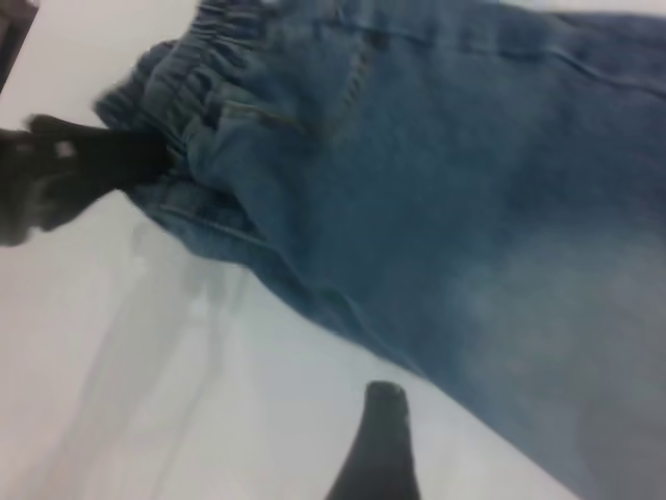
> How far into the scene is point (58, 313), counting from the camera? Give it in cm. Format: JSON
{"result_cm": 47.3}
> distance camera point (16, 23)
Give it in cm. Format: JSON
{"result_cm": 68.2}
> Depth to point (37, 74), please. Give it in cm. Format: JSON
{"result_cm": 61.8}
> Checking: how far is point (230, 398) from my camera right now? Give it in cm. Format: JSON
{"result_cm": 34.8}
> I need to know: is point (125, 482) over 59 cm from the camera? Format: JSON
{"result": false}
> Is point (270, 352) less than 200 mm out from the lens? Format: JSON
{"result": false}
